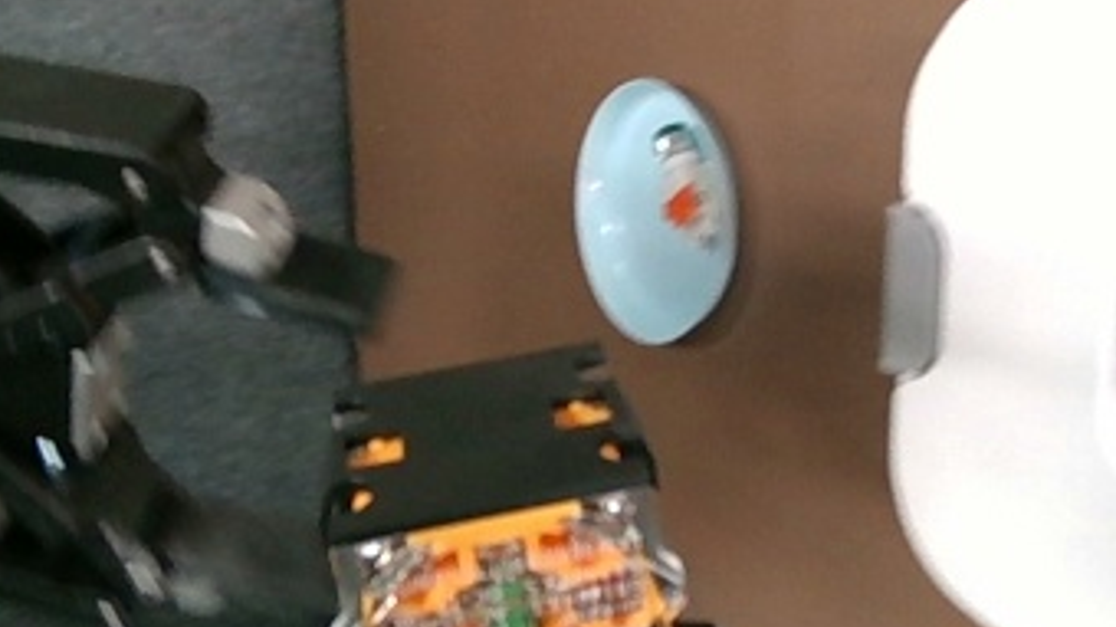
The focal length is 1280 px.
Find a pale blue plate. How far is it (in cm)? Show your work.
Pixel: (654, 205)
Opposite edges: (656, 80), (656, 343)
Size in the image = 343 − 80 = 263 px
Actual size ≈ 18.5 cm
Depth = focal length × actual size ÷ size in the image = 1280 × 18.5 ÷ 263 = 90.0 cm
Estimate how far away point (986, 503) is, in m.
0.453
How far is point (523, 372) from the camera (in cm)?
15.6
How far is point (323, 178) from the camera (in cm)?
148.3
